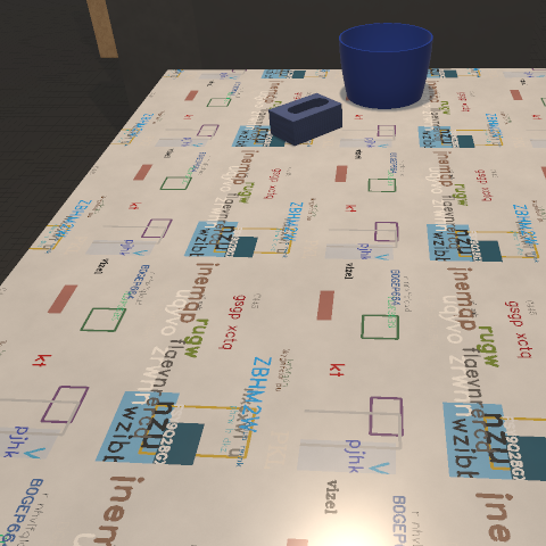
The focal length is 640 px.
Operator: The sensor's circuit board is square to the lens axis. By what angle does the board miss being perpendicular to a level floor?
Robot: 37°
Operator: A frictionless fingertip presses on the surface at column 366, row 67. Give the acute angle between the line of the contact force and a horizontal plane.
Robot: 5°
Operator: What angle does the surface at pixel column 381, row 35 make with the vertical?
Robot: 4°
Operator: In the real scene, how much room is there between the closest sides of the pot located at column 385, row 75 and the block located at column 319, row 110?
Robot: 64 millimetres
